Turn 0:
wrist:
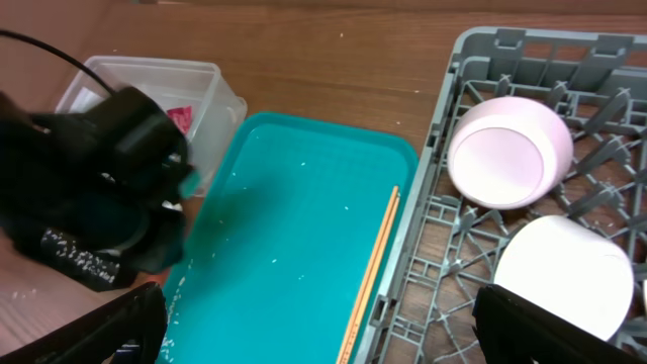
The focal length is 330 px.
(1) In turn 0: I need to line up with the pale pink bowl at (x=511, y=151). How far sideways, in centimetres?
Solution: 17.7cm right, roughly.
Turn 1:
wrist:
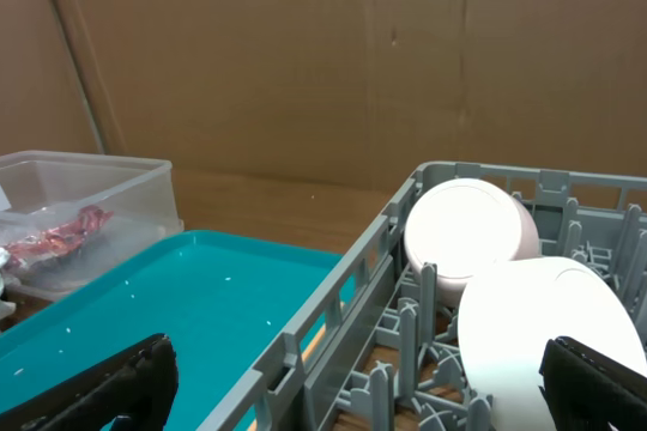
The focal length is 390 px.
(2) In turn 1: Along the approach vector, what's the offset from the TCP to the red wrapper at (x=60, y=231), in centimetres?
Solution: About 27.7cm along the axis.
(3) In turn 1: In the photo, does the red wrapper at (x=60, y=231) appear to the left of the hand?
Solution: Yes
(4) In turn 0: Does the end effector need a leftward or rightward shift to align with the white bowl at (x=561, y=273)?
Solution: Right!
